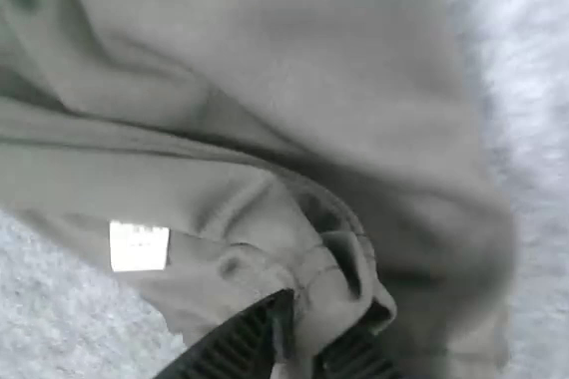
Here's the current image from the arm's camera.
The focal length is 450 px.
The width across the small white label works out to 20 millimeters.
